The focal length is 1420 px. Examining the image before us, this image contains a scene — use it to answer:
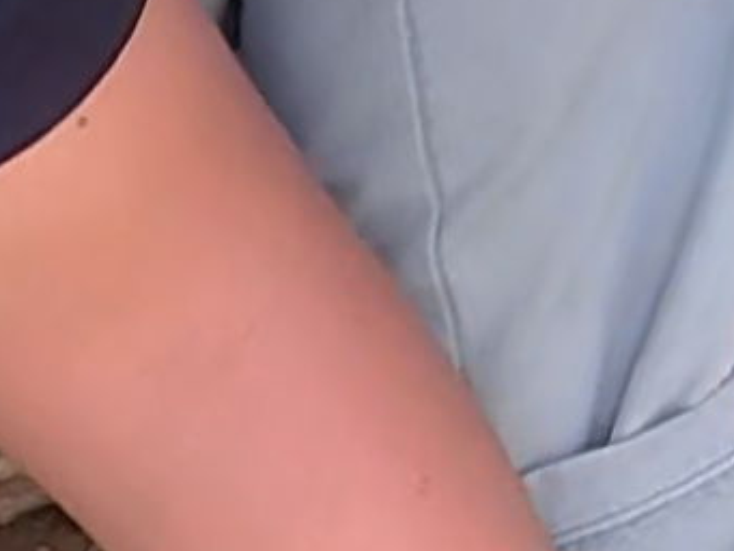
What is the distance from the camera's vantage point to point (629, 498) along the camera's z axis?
0.364m

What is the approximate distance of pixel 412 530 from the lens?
29.7 cm

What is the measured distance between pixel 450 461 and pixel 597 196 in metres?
0.082

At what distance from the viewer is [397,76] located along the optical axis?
327mm

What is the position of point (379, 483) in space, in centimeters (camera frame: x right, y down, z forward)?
(0.3, 4.3, 29.5)

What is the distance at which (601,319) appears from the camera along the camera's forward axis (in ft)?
1.170

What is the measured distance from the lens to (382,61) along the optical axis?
0.328 metres

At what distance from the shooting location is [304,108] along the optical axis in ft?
1.118

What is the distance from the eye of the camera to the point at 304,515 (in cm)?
29.6

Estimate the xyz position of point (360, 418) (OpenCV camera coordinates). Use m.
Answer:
(-0.001, 0.030, 0.294)

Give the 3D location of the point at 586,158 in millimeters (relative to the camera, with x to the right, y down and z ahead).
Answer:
(54, -29, 347)

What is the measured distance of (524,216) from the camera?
34.3 cm

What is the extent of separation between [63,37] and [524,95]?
0.130 metres

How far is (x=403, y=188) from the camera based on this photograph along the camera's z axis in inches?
13.26
